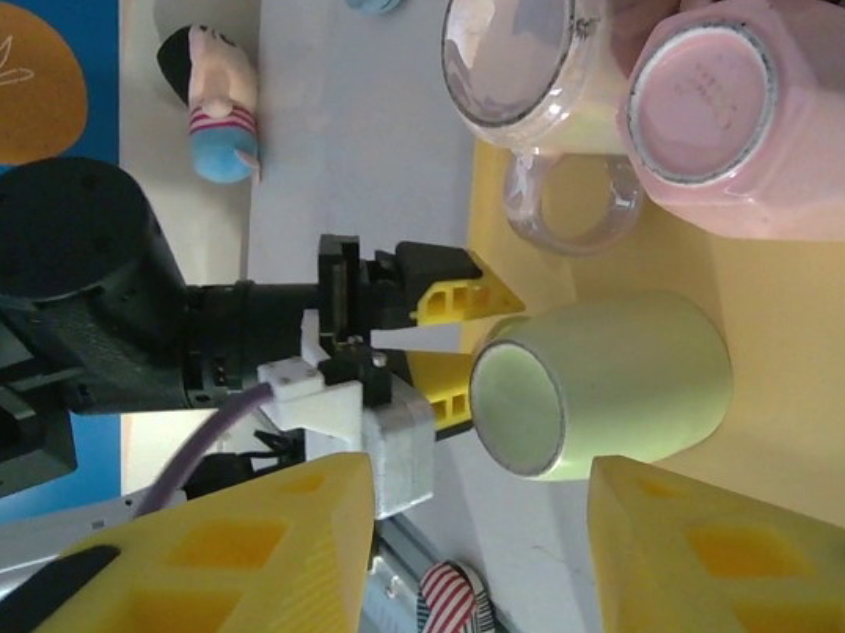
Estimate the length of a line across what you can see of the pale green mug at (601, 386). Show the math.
Physical span ≈ 12.2 cm
Edges: (473, 415), (729, 358)
Apparent span = √((729 - 473)² + (415 - 358)²) = 262 px
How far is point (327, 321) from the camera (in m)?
0.26
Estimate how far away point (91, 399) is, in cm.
25.1
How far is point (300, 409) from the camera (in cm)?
19.8
